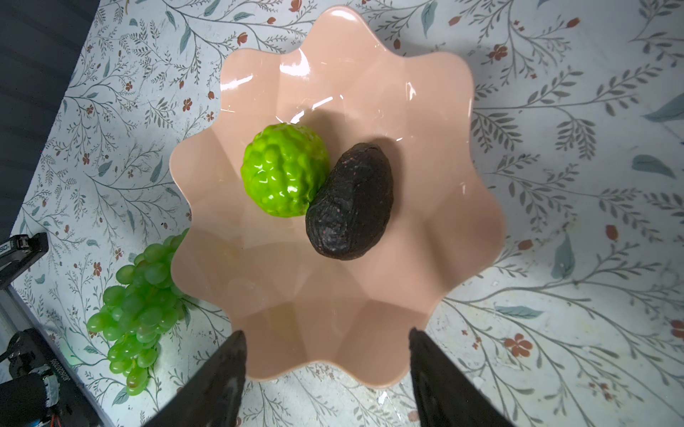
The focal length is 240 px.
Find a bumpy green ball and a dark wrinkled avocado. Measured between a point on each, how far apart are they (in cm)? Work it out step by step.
Bumpy green ball: at (286, 163), depth ≈ 17.3 cm
Dark wrinkled avocado: at (347, 214), depth ≈ 16.4 cm
Gap in the image plane ≈ 5.5 cm
Depth gap = 17.3 − 16.4 = 0.9 cm
Distance = √(gap in the image plane² + depth gap²) = √(5.5² + 0.9²) = 5.6 cm
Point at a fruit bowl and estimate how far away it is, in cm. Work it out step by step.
Position in the image: (314, 307)
Edge pixels: (203, 131), (464, 280)
Size in pixels = √((464 − 203)² + (280 − 131)²) = 301 px
Actual size ≈ 23.8 cm
Depth = focal length × actual size / size in pixels = 240 × 23.8 / 301 = 19.0 cm
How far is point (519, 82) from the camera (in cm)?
19.1
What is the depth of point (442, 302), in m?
0.192
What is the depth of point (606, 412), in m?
0.155
